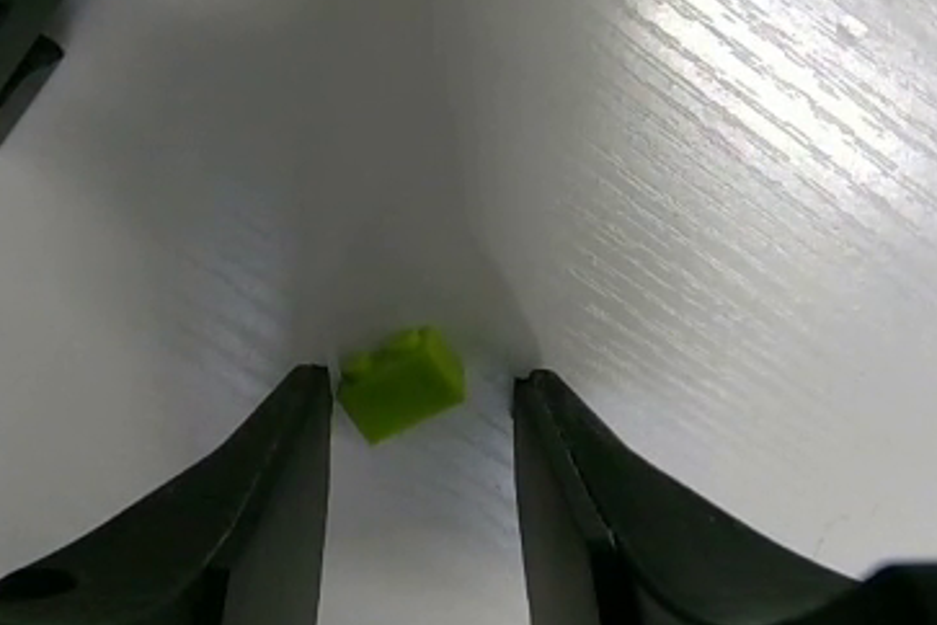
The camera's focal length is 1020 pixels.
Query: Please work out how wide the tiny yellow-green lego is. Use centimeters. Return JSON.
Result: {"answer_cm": 1.2}
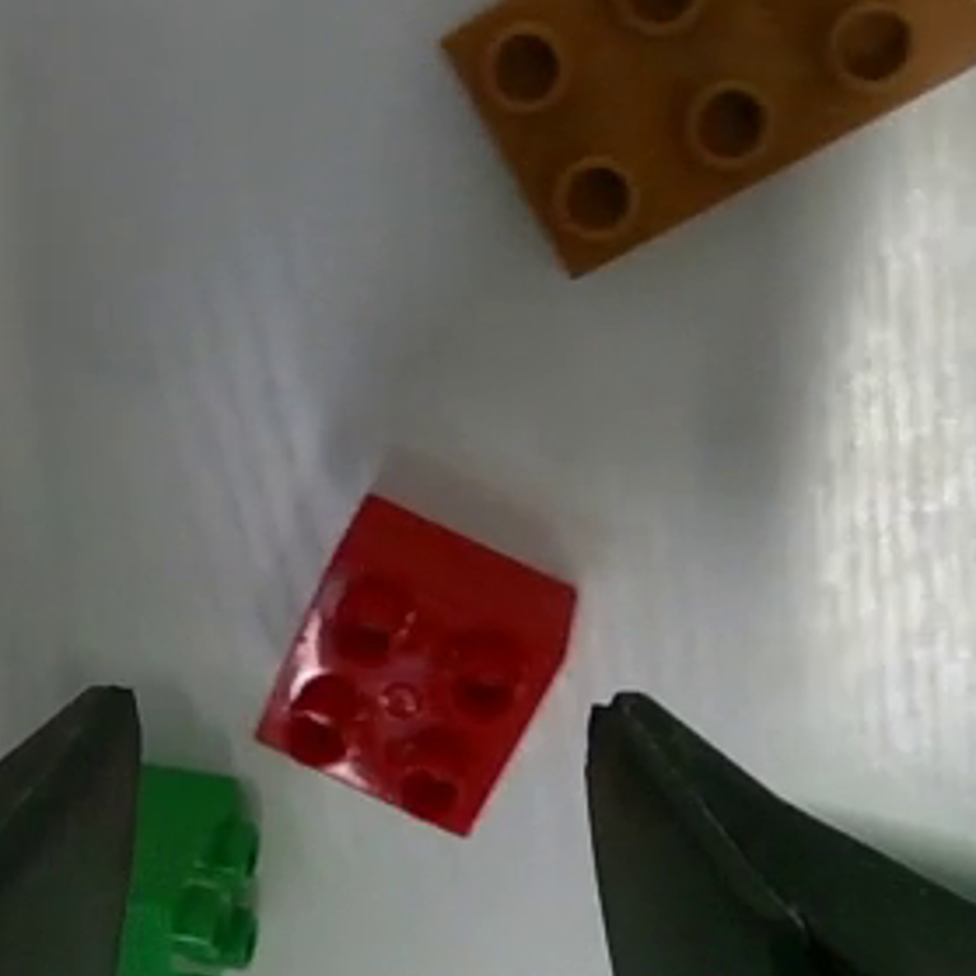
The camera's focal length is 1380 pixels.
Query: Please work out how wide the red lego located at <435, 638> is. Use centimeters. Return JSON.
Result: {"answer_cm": 3.1}
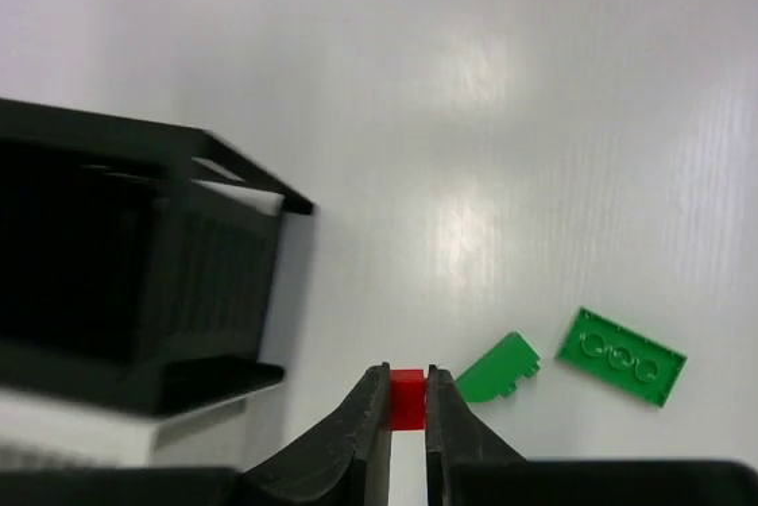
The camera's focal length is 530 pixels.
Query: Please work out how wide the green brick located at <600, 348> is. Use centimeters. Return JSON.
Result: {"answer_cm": 3.1}
